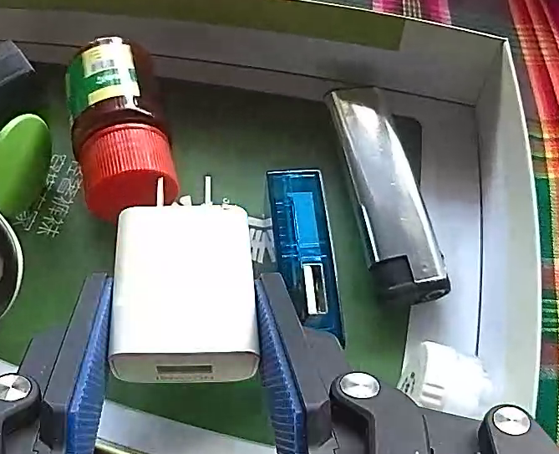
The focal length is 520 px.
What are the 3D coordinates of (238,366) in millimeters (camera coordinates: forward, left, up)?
(111, 8, -31)

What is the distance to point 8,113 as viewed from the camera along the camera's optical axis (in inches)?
6.25

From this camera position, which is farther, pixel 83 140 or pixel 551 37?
pixel 551 37

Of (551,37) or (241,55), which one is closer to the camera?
(241,55)

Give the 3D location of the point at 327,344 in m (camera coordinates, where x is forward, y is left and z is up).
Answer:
(0.098, -0.010, -0.023)

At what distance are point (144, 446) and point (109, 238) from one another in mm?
65

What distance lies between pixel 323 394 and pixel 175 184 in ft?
0.269

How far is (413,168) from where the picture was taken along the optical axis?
6.75 inches

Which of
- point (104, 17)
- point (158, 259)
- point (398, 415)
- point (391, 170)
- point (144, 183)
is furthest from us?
point (104, 17)

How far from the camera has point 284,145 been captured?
0.174 m

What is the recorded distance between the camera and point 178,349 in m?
0.105

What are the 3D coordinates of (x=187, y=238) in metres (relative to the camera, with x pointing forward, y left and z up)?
(0.121, 0.022, -0.003)

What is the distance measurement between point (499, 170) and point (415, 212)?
0.107 feet

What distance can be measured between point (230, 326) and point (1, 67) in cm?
12.7

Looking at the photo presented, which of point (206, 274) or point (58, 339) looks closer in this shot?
point (58, 339)

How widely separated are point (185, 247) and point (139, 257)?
0.036 feet

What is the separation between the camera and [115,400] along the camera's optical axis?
0.129 meters

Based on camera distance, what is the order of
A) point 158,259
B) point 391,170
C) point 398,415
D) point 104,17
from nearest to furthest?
point 398,415, point 158,259, point 391,170, point 104,17

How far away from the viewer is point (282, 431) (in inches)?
3.44

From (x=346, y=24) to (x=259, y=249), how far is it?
3.20 inches

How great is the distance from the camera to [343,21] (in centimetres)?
16.4

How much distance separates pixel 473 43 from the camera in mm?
161

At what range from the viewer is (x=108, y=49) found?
0.150 meters
